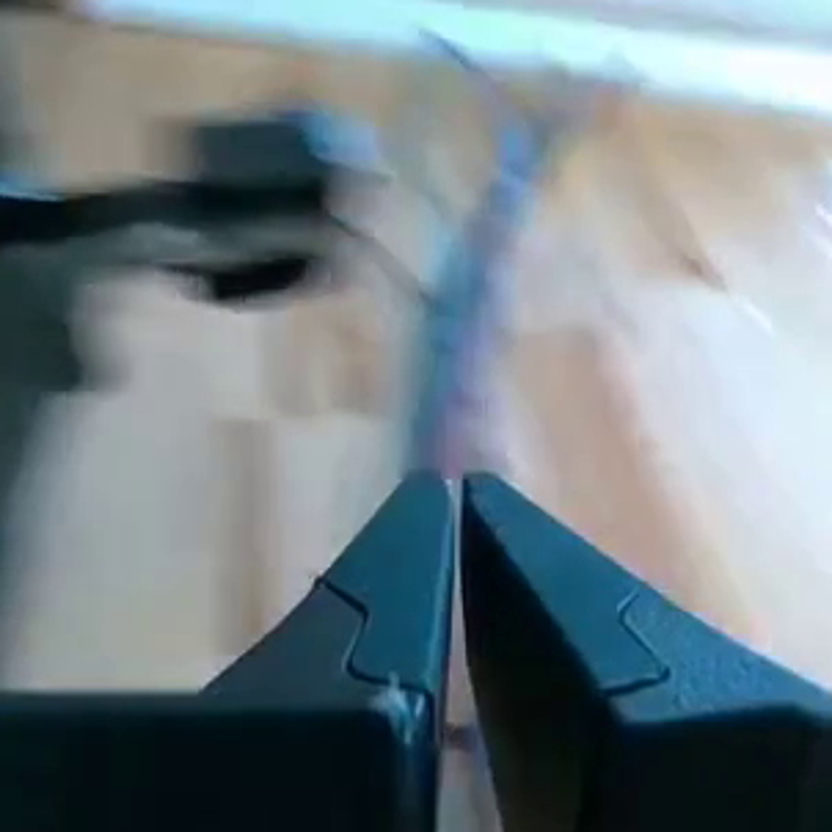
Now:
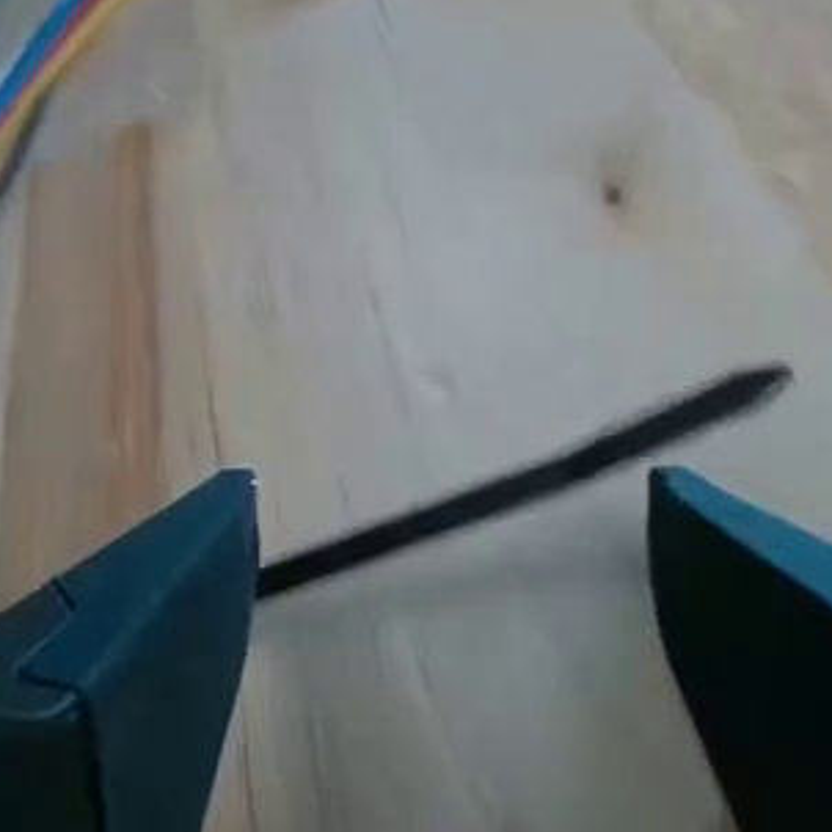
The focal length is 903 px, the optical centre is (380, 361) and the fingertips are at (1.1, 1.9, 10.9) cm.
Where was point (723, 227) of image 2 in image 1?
out of view
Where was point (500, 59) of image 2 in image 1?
[831, 382]
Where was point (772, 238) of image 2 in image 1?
out of view
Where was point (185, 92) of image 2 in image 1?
[607, 312]
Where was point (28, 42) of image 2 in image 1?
[463, 227]
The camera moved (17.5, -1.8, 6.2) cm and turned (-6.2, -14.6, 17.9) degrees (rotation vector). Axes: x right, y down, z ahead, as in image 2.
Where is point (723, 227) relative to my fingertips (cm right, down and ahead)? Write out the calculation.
In image 1: out of view, so can't triangulate
Depth by eye ≈ 13.4 cm
Right of the camera = (x - centre x) * depth / focal length = (723 - 380) * 13.4 / 903 = 5.1 cm
Down from the camera = (y - centre y) * depth / focal length = (227 - 361) * 13.4 / 903 = -2.0 cm
Offset = (right, down, depth) - fingertips = (5.1, -2.0, 13.4) - (1.1, 1.9, 10.9) = (4.0, -3.9, 2.5) cm
Between the fingers? no
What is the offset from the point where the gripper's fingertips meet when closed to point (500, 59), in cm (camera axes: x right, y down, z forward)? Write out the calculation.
In image 1: (831, 382)
Lens distortion: small
Corrected for the turn = (831, 382) rotated by (6.2, 14.6, -17.9) degrees = (1137, 71)
Disparity in x = 1137 - 500 = 637 px
Pixels from centre = 1137 - 380 = 757 px
Depth = (focal length * move right - pixels from centre * move ahead) / disparity = (903 * 17.5 - 757 * 6.2) / 637 = (15802.5 - 4693.4) / 637 = 11109.1 / 637 = 17.4 cm
Right of the camera = (x - centre x) * depth / focal length = (500 - 380) * 17.4 / 903 = 2.3 cm
Down from the camera = (y - centre y) * depth / focal length = (59 - 361) * 17.4 / 903 = -5.8 cm
Offset = (right, down, depth) - fingertips = (2.3, -5.8, 17.4) - (1.1, 1.9, 10.9) = (1.2, -7.7, 6.5) cm
Between the fingers? no
